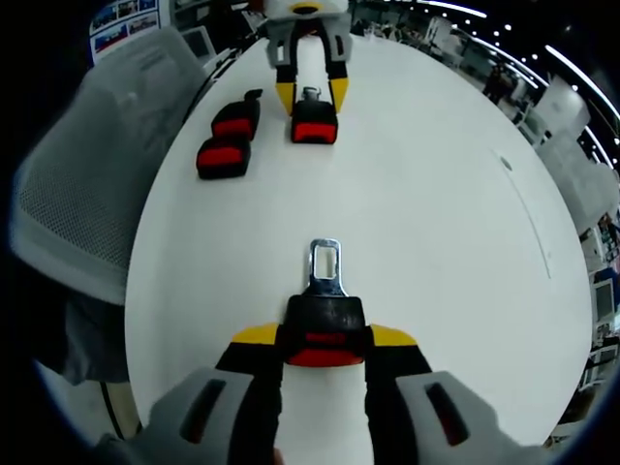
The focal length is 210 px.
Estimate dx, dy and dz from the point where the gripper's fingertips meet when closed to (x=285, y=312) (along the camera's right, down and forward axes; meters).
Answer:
(-0.026, -0.008, 0.015)

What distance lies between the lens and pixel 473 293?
0.155 metres

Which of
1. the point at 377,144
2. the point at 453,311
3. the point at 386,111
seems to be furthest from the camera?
the point at 386,111

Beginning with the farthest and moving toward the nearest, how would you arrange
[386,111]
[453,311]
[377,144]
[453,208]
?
[386,111] → [377,144] → [453,208] → [453,311]

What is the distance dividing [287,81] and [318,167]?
11.1cm

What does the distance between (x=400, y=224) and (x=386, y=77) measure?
1.400 ft

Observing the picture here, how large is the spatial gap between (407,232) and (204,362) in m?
0.204

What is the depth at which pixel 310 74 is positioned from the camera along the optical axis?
32.5cm

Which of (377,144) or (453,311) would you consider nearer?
(453,311)

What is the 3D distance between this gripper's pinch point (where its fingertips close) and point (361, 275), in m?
0.055

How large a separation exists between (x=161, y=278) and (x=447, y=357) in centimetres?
25.7

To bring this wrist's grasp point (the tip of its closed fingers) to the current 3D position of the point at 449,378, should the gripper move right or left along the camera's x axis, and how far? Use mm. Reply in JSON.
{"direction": "right", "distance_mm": 46}

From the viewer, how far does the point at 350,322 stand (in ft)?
0.383

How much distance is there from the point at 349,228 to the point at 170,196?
0.607 ft

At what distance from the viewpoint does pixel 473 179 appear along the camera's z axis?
228mm

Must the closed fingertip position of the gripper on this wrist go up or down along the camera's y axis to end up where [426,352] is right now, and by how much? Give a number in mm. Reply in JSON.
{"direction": "down", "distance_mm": 33}

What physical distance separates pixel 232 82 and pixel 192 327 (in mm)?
417

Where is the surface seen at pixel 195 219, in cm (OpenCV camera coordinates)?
(-11.0, -1.6, 16.5)

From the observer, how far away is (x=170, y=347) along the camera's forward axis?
0.380 ft

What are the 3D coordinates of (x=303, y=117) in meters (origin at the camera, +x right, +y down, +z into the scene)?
(-0.013, -0.126, 0.190)

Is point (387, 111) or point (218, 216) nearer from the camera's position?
point (218, 216)

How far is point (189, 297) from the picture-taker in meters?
0.136

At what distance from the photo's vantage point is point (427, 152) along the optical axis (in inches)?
9.30

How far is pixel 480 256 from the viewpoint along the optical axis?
174 mm

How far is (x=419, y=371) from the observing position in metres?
0.061

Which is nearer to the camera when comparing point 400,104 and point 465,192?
point 465,192

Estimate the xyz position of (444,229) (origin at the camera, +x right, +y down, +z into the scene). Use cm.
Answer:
(13.3, -0.9, 18.3)
